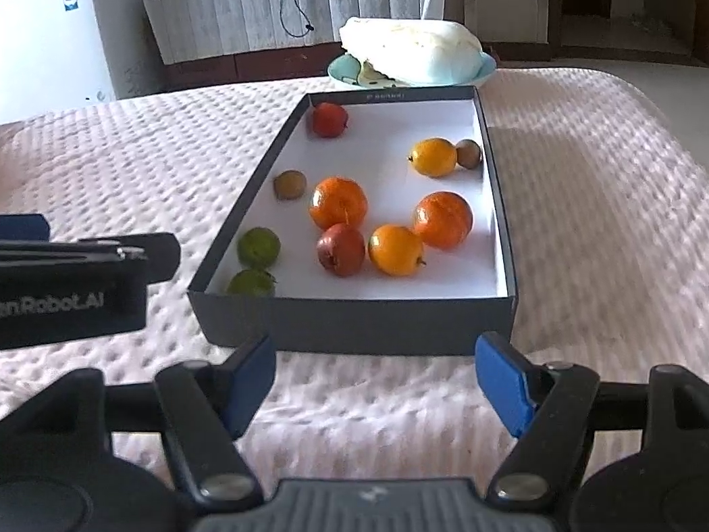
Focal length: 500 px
Q: Is the measured width of the smooth yellow-orange fruit at [396, 251] below 2 cm?
A. No B. Yes
A: A.
Q: how far and which way, in camera directions (left/right, up/down, forward/back), is the smooth yellow-orange fruit at [396, 251] from the grey box at [362, 327]?
A. right by 1.9 cm, down by 3.6 cm and forward by 5.1 cm B. right by 1.9 cm, up by 3.6 cm and forward by 5.1 cm
A: B.
